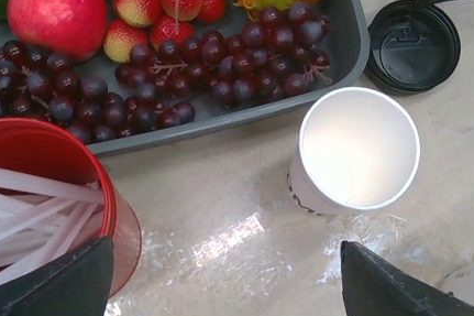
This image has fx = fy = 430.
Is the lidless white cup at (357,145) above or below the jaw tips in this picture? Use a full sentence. In the picture, the lidless white cup at (357,145) is above the jaw tips.
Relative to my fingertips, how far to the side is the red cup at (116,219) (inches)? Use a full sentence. To be in line with the red cup at (116,219), the fingertips should slide 2.6 inches left.
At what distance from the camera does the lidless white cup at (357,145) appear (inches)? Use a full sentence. Judging by eye, the lidless white cup at (357,145) is 14.6 inches from the camera.
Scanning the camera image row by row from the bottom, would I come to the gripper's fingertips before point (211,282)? No.
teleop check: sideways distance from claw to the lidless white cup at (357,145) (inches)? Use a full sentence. With respect to the gripper tips, the lateral displacement of the lidless white cup at (357,145) is 4.1 inches right.
